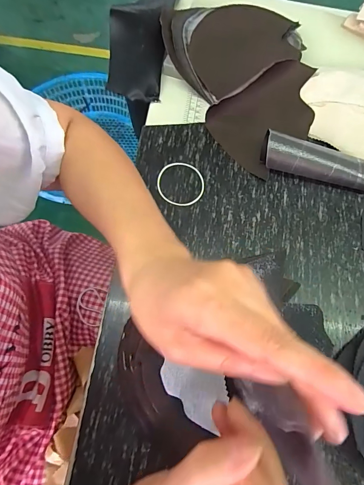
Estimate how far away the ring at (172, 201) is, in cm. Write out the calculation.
Endpoints: (156, 184), (205, 184)
Actual size ≈ 5.8 cm
Size in pixels = 205 - 156 = 49 px
Focal length ≈ 320 px
Depth = focal length · actual size / size in pixels = 320 · 5.8 / 49 = 37.9 cm
